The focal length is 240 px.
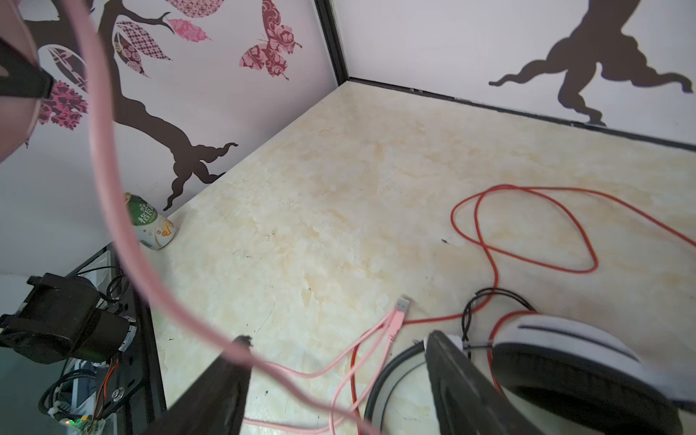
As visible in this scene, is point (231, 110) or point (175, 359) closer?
point (175, 359)

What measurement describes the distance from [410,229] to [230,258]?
1.069 feet

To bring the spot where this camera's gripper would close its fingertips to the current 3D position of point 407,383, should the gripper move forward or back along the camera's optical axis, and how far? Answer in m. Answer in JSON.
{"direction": "forward", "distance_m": 0.166}

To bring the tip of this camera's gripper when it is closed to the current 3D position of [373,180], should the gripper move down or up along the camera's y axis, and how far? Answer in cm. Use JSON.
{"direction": "up", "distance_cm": 9.6}

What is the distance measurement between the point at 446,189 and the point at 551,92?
0.261 metres

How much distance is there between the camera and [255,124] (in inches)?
28.23

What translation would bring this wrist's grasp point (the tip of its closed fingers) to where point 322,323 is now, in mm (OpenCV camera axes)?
(-19, 98, 233)

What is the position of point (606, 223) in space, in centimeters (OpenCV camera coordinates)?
(32.8, 2.0, 29.7)

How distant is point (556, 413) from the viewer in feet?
0.679

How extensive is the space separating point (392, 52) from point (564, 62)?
1.185 ft

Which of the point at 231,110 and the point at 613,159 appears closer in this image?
the point at 613,159

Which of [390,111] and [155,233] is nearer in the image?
[155,233]

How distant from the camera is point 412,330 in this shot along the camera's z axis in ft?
0.951

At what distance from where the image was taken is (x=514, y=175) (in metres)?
0.377

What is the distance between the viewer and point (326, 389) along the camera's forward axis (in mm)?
280

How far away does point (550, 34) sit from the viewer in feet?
1.294

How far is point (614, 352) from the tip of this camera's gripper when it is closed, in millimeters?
200

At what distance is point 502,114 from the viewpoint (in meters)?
0.466

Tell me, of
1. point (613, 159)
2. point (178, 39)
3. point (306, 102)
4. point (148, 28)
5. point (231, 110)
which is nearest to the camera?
point (613, 159)

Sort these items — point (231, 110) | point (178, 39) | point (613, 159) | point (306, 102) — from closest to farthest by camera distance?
point (613, 159), point (178, 39), point (231, 110), point (306, 102)

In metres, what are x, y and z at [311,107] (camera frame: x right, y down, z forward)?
(-0.087, -0.304, 0.802)

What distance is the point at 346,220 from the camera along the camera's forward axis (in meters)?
0.423

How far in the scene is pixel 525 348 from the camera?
0.183 m

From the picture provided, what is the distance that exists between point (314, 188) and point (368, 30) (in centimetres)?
44.3

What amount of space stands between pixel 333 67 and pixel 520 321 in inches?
31.30

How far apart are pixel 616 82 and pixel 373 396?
53.9cm

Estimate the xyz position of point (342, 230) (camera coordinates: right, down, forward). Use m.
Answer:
(0.007, 0.039, 0.413)
